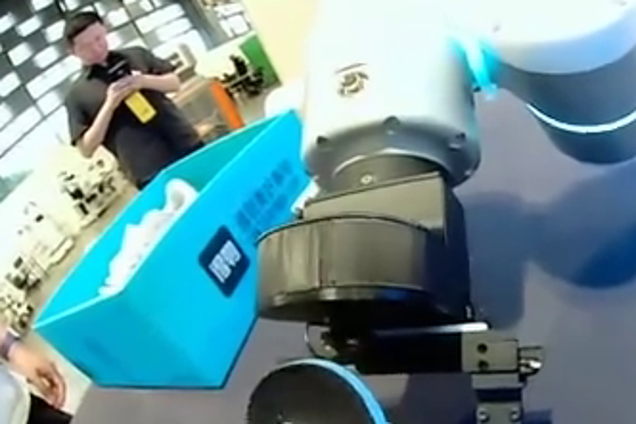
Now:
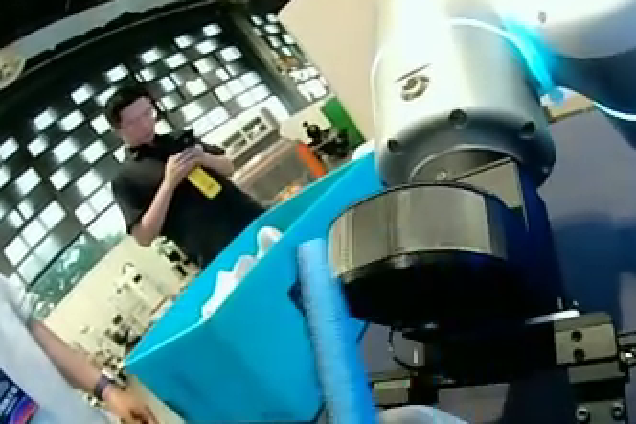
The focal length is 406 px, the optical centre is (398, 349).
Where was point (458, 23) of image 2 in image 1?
[407, 20]
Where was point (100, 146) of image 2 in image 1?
[14, 79]
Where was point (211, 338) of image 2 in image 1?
[126, 308]
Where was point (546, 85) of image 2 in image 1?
[482, 80]
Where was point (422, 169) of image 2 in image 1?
[348, 168]
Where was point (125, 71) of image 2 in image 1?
[50, 0]
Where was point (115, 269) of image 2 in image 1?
[18, 209]
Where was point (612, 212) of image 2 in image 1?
[523, 195]
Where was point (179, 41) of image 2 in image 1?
out of view
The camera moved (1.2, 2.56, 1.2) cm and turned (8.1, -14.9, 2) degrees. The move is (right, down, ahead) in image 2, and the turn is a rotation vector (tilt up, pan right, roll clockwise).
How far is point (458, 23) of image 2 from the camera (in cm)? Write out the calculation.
Match in image 1: (407, 20)
Lens distortion: too large to triangulate
Depth ≈ 16.4 cm
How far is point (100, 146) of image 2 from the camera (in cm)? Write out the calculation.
Match in image 1: (14, 79)
Lens distortion: too large to triangulate
Depth ≈ 525.5 cm
